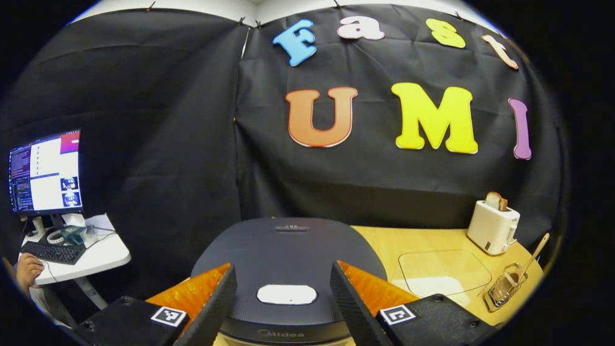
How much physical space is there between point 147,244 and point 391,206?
104.0 centimetres

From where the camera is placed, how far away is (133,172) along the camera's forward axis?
539 mm

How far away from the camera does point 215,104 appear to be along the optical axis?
2.683 feet

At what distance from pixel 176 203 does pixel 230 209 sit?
0.953ft

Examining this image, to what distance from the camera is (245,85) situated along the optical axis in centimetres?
88.9

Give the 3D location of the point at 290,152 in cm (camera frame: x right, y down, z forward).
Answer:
(-6.7, -9.9, 79.9)

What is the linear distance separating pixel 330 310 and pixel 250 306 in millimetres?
65

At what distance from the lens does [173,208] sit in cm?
69.1

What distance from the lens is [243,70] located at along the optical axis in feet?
2.930

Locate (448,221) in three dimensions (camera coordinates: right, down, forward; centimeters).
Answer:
(56.4, 19.8, 59.5)

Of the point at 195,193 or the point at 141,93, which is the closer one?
the point at 141,93

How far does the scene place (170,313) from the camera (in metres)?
0.049

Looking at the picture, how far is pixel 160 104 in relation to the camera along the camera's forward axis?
1.939 feet

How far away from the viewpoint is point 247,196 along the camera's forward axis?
0.924 meters

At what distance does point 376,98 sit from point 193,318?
789 mm

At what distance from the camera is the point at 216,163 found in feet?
2.804

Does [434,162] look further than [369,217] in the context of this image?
No

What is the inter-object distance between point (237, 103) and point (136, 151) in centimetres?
56.2

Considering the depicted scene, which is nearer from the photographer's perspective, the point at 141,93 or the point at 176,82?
the point at 141,93

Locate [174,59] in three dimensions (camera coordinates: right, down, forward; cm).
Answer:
(-56.8, -60.5, 57.9)

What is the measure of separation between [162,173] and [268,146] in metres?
0.482
